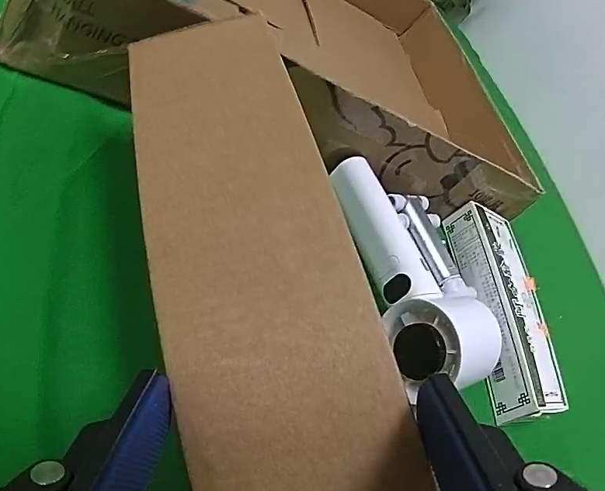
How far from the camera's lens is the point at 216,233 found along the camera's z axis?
13.9cm

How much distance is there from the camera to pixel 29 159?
0.194 metres

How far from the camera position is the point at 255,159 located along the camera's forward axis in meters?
0.151

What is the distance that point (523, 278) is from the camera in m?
0.364

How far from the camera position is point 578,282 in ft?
1.997

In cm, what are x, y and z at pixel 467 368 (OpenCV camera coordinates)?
(8.6, 6.4, 23.1)

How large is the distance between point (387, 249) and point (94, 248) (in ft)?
0.539

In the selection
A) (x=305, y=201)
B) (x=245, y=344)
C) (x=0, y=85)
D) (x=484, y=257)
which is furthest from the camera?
(x=484, y=257)

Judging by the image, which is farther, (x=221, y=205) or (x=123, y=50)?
(x=123, y=50)

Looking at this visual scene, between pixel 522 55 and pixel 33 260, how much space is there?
1.129m

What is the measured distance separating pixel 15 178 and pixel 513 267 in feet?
1.158

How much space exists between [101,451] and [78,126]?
19.2 cm

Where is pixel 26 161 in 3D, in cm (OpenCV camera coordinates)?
(-12.8, -4.0, 19.3)

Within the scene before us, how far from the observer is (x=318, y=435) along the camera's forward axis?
4.35 inches

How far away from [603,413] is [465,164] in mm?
363

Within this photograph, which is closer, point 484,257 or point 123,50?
point 123,50

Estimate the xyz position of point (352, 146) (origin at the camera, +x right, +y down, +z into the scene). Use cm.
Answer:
(3.3, -6.4, 30.2)

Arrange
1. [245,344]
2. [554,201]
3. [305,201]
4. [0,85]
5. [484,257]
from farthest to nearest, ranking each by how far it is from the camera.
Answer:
[554,201] > [484,257] > [0,85] > [305,201] > [245,344]

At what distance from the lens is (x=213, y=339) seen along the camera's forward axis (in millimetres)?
123

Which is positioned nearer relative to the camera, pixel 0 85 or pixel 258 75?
pixel 258 75

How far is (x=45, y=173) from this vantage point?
0.642 ft

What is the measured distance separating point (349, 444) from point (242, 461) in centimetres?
2.7

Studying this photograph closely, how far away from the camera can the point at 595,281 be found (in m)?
0.673
